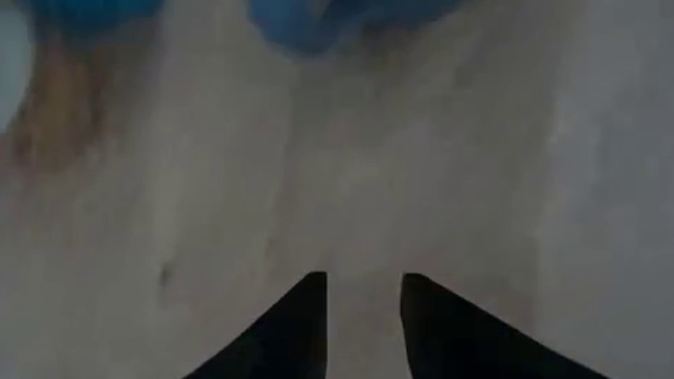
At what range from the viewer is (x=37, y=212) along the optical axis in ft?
0.597

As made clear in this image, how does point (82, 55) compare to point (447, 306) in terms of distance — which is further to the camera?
point (82, 55)

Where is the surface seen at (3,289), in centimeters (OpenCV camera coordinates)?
(-13.5, 4.1, 17.9)

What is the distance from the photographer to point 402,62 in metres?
0.159

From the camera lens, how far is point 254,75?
0.171 m

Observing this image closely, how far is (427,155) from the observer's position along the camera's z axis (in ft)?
0.499

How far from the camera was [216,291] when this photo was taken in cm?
16.0

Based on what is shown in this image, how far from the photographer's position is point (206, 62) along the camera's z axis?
0.578 feet

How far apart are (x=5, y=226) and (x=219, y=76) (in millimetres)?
110

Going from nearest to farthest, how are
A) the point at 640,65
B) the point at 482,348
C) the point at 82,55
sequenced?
the point at 482,348 → the point at 640,65 → the point at 82,55

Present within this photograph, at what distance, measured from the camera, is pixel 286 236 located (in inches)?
6.19

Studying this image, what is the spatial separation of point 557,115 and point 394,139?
0.050 m

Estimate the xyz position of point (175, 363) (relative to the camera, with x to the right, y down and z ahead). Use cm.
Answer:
(-5.7, 6.2, 15.8)

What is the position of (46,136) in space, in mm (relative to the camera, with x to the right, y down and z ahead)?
(-112, -21, 175)

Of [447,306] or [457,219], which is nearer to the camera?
[447,306]

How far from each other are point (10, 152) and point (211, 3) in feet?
0.312

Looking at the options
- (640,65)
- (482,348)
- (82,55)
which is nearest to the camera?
(482,348)

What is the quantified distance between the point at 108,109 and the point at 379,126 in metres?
0.109

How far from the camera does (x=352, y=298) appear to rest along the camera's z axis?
14.9cm

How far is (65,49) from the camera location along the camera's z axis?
0.570ft

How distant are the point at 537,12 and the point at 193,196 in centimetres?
13.1

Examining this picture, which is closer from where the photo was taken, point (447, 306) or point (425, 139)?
point (447, 306)

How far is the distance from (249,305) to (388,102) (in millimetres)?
83
